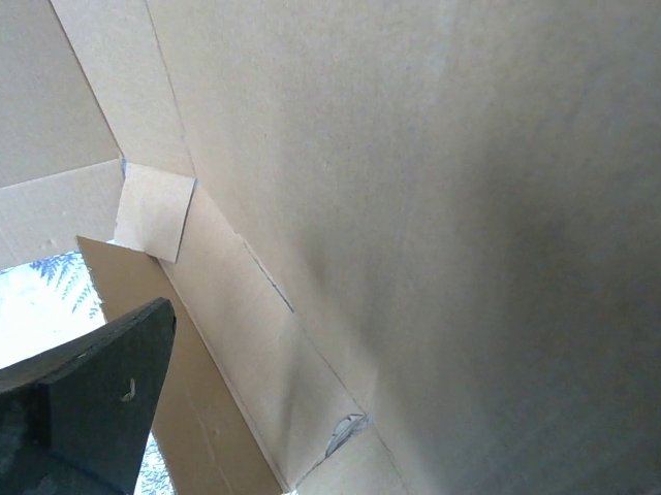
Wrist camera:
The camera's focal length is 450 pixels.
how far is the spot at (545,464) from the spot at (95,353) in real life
91 mm
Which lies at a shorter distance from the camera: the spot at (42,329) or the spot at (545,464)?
The spot at (545,464)
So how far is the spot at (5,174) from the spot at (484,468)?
314 mm
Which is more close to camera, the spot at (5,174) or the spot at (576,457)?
The spot at (576,457)
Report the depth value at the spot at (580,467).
70 mm
